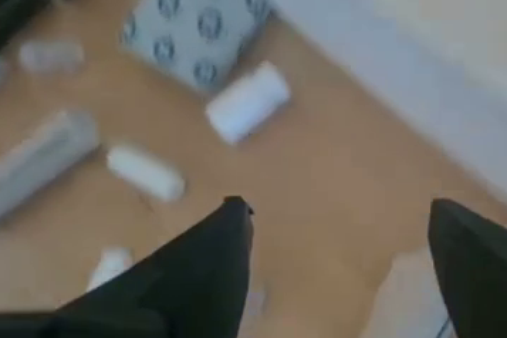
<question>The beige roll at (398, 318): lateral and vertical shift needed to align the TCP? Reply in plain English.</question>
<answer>The offset is 0.055 m to the right and 0.171 m down.</answer>
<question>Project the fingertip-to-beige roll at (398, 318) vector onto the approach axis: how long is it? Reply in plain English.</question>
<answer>That'd be 0.158 m.</answer>
